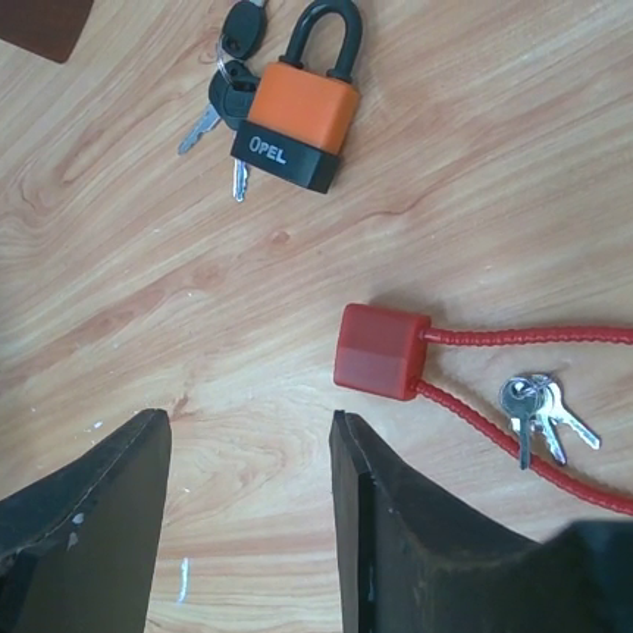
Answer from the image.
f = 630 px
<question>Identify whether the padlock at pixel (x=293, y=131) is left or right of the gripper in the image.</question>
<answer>Right.</answer>
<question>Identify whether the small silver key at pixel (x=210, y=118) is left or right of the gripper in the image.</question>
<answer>Left.</answer>
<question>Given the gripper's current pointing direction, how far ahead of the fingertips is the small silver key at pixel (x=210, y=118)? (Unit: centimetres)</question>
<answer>About 19.3 cm.</answer>
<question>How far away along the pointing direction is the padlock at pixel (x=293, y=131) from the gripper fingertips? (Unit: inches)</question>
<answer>About 5.6 in.</answer>
